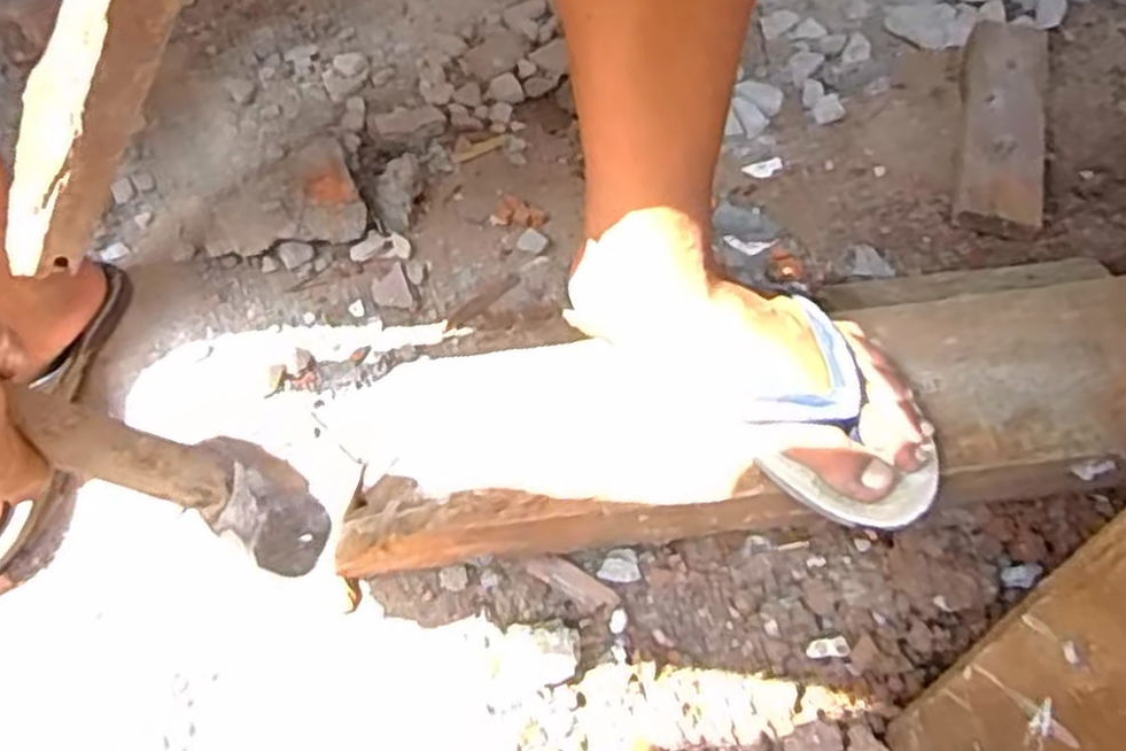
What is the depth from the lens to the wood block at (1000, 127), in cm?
75.6
